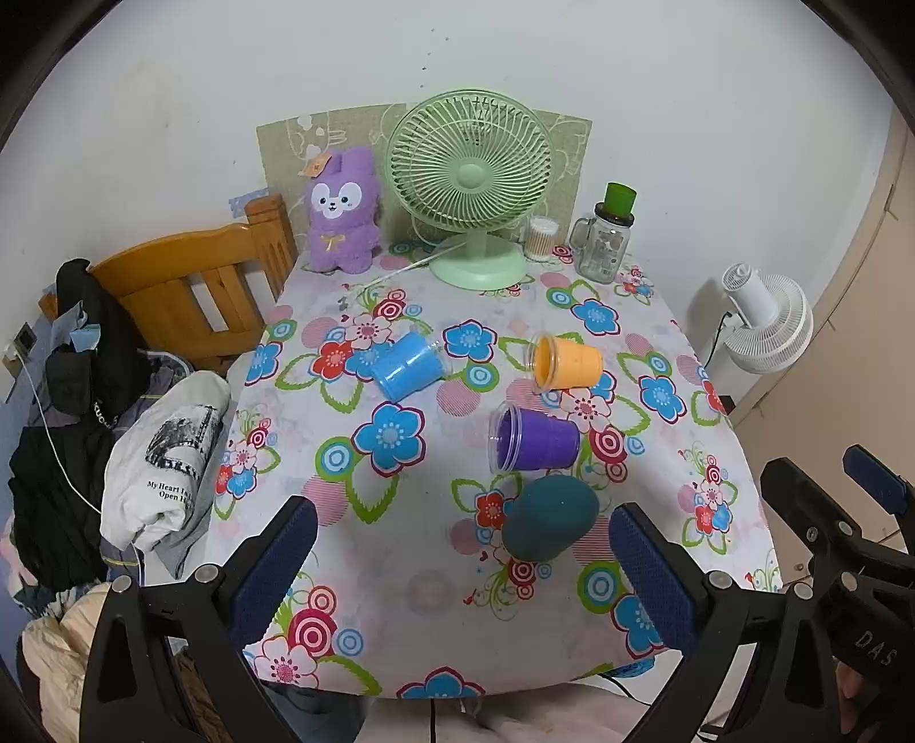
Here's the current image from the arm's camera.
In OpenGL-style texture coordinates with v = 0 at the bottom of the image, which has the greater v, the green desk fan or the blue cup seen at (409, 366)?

the green desk fan

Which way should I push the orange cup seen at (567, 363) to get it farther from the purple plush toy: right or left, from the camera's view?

right

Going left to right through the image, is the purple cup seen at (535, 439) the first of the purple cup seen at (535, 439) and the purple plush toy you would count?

no

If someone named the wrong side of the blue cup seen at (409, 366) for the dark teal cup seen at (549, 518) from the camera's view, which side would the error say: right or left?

left

